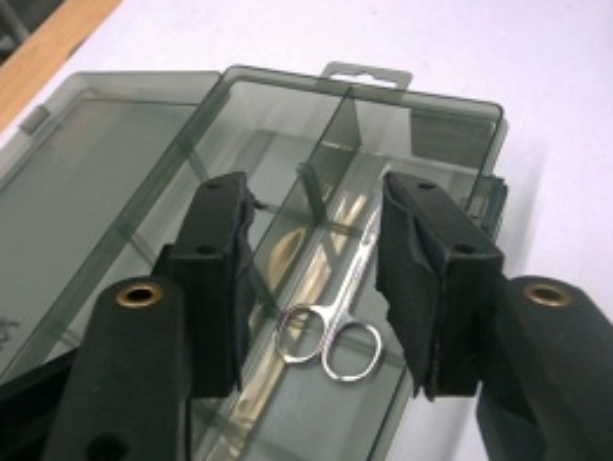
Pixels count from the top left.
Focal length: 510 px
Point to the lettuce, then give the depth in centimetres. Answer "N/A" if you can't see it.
N/A
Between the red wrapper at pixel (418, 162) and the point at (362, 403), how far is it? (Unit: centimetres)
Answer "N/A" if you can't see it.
N/A
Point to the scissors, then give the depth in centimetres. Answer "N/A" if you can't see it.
(329, 335), 20.2 centimetres
